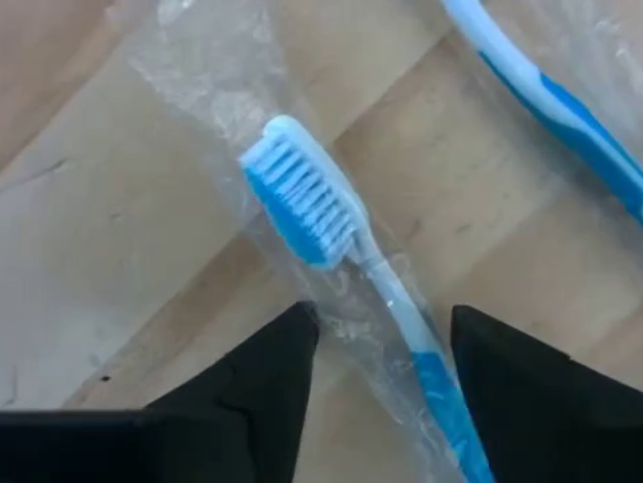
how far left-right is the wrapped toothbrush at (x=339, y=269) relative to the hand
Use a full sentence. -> The horizontal offset in the image from the tool tip to the wrapped toothbrush at (x=339, y=269) is 1.1 centimetres left.
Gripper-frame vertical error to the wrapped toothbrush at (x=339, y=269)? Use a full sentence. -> In the wrist camera image, the vertical offset of the wrapped toothbrush at (x=339, y=269) from the gripper's pointing line is 2.0 centimetres up.
